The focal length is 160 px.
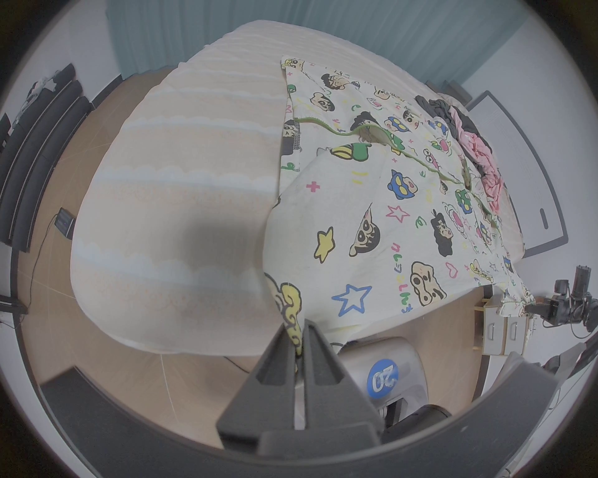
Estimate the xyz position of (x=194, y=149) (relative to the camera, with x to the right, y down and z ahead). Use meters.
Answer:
(-0.096, -0.083, 0.122)

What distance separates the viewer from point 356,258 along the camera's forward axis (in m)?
0.110

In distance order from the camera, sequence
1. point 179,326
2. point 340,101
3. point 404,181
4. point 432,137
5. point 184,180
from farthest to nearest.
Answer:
point 432,137, point 340,101, point 404,181, point 184,180, point 179,326

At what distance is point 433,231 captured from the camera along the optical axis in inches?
5.62

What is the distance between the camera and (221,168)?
0.123 metres

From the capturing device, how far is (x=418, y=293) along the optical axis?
0.107 metres

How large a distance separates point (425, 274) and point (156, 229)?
22.2 centimetres

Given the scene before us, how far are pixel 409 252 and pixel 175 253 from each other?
0.184 metres

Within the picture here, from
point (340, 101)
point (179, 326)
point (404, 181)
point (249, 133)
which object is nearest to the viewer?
point (179, 326)

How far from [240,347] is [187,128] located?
20.7cm

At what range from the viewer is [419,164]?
0.622 ft

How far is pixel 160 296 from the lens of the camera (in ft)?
0.286

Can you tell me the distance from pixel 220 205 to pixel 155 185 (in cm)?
6.4

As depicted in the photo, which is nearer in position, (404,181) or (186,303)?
(186,303)

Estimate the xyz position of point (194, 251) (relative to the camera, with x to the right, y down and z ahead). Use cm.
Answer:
(-7.2, 0.9, 10.0)

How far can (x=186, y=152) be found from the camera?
0.118 metres

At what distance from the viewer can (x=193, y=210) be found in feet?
0.351

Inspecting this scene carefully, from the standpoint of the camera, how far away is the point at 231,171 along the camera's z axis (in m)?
0.124

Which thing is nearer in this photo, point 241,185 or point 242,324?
point 242,324

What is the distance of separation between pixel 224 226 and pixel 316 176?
0.239 ft

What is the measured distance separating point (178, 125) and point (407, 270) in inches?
10.33

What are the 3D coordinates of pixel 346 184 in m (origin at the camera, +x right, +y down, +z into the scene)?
(0.034, -0.039, 0.108)

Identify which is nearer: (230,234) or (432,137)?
(230,234)
